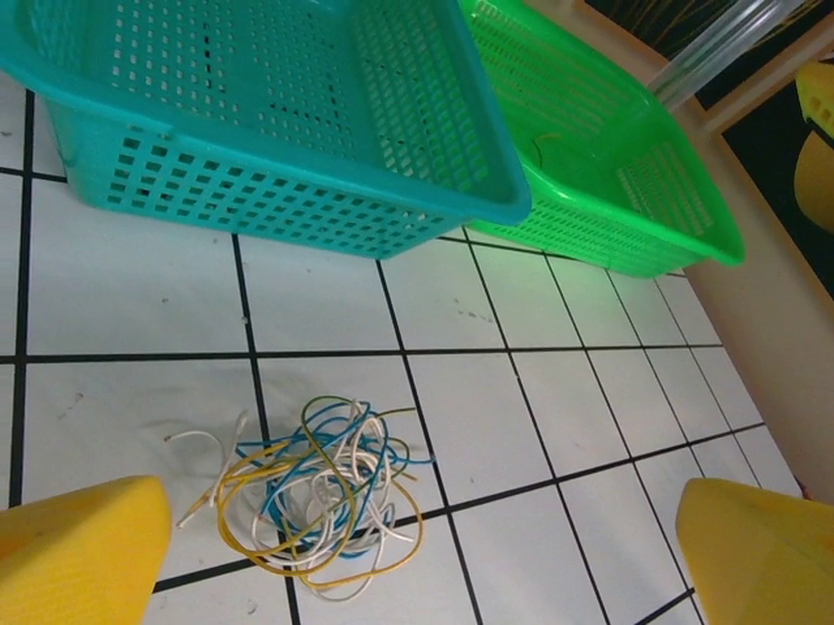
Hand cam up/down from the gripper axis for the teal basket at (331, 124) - Up
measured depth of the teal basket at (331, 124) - 39.8 centimeters
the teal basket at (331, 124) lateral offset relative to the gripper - Left by 6.8 centimeters
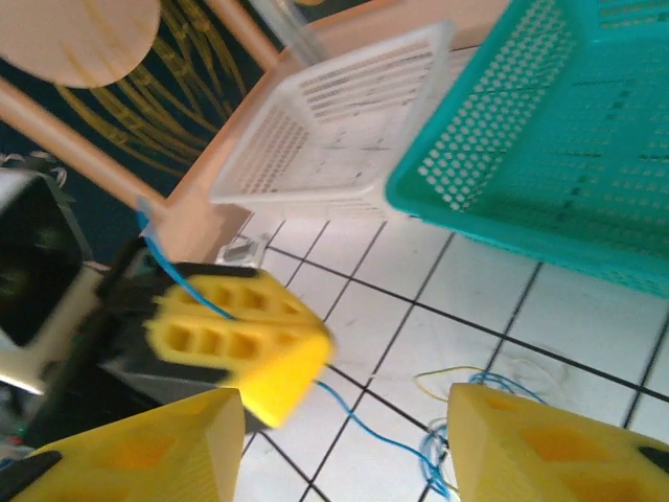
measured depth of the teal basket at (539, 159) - 42.1 centimeters
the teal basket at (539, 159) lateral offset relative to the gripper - Right by 20.8 centimeters
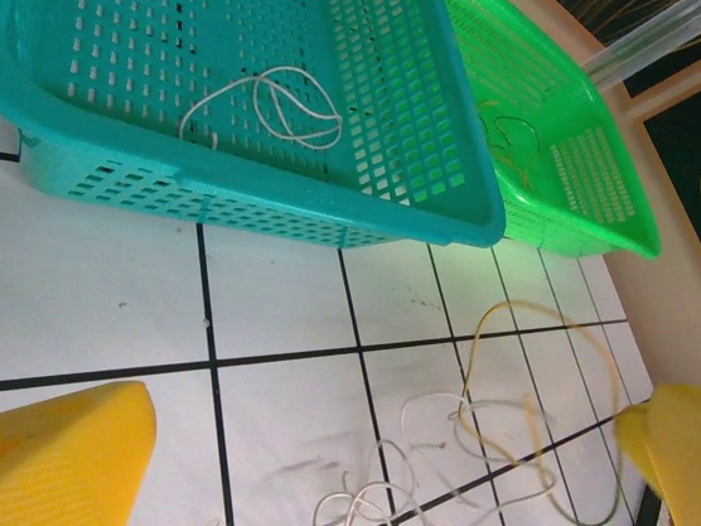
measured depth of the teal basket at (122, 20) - 28.7 centimeters
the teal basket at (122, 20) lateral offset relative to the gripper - Left by 15.9 centimeters
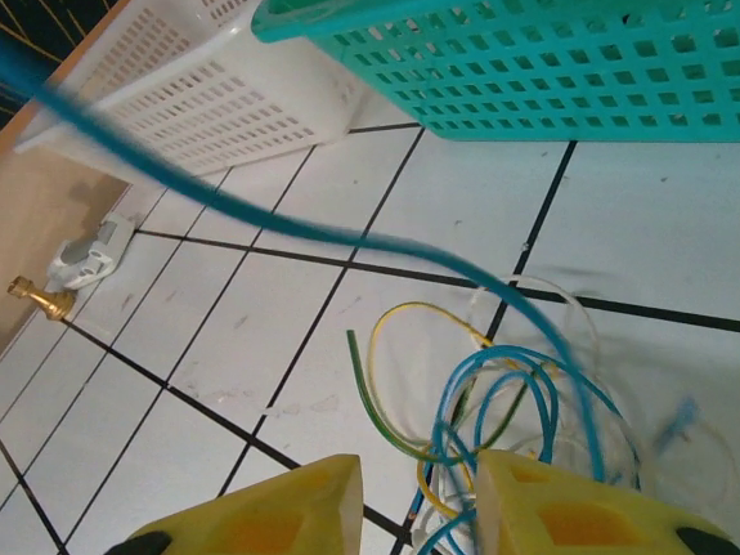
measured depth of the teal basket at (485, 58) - 18.2 centimeters
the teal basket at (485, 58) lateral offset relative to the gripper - Right by 2.6 centimeters
